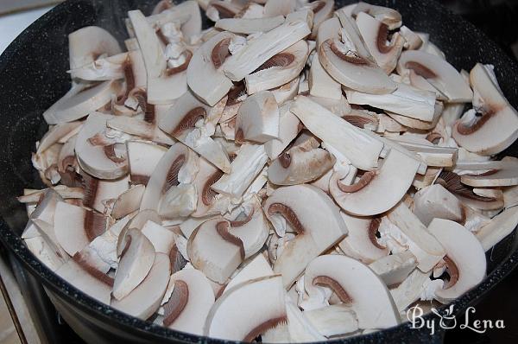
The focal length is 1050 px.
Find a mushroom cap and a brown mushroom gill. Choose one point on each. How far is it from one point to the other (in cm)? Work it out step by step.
Mushroom cap: pixel (353, 290), depth ≈ 44.6 cm
Brown mushroom gill: pixel (176, 302), depth ≈ 45.2 cm
Offset in the image plane ≈ 7.6 cm
Depth offset = 45.2 - 44.6 = 0.6 cm
Distance = √(offset in the image plane² + depth offset²) = √(7.6² + 0.6²) = 7.6 cm
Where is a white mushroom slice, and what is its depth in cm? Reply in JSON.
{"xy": [306, 226], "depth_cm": 45.8}
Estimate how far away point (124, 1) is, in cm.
57.9
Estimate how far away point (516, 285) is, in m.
0.54
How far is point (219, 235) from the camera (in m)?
0.46
